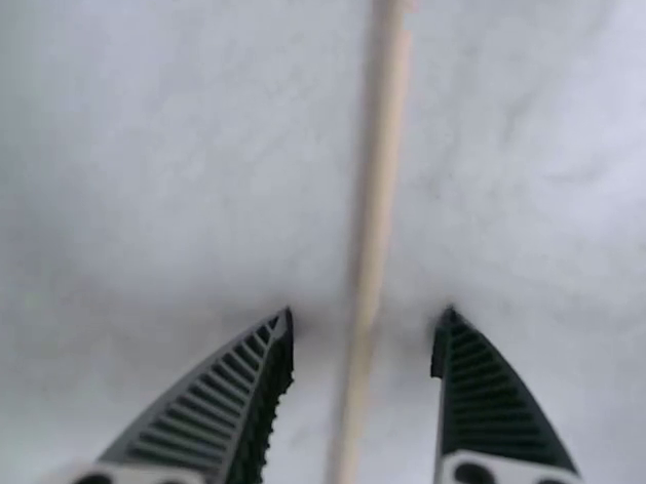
From the point at (306,293), how far is the single wooden chopstick at pixel (377,202) in meters?

The distance is about 0.033 m.

In this picture, how far from the camera is the single wooden chopstick at pixel (377,202) in meters?

Its depth is about 0.122 m.

Measure how far the point at (301,194) and the point at (97,393) are from each other. [meters]

~0.094 m

Estimate the distance that separates the point at (280,76) and the point at (30,210). [meters]

approx 0.076 m

